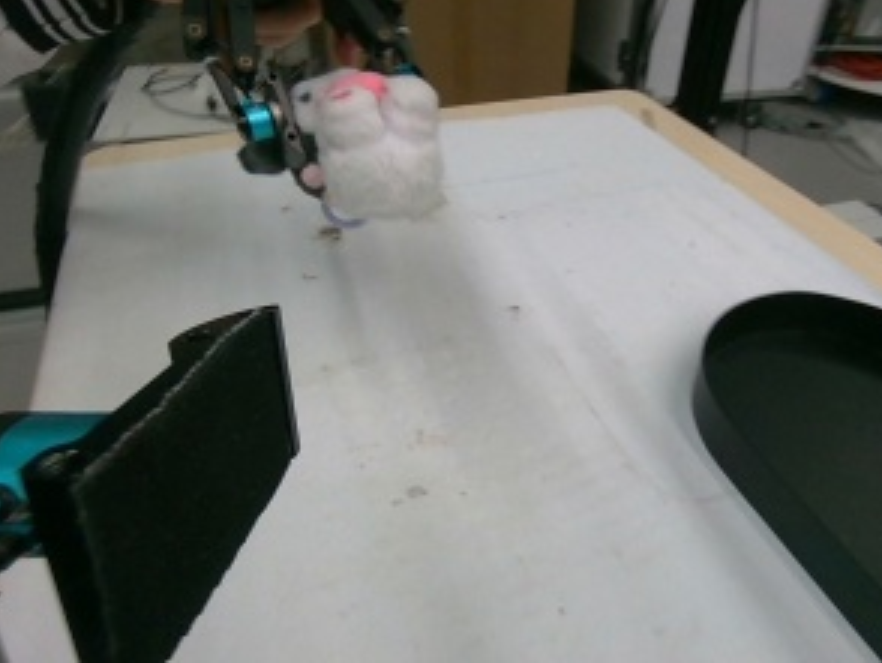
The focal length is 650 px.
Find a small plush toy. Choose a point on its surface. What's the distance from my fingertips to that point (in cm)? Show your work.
Where the fingertips would meet: pixel (581, 340), depth ~ 11.2 cm
Small plush toy: pixel (364, 112), depth ~ 23.5 cm
Ahead = object depth - fingertip depth = 23.5 - 11.2 = 12.3 cm
Right of the fingertips ~ -6.9 cm
Down from the fingertips ~ -7.5 cm
Straight-line distance = sqrt(ahead**2 + right**2 + down**2) = sqrt(12.3**2 + (-6.9)**2 + (-7.5)**2) = 16.0 cm
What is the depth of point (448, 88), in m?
2.034
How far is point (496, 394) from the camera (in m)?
0.348
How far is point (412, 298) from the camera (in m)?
0.413
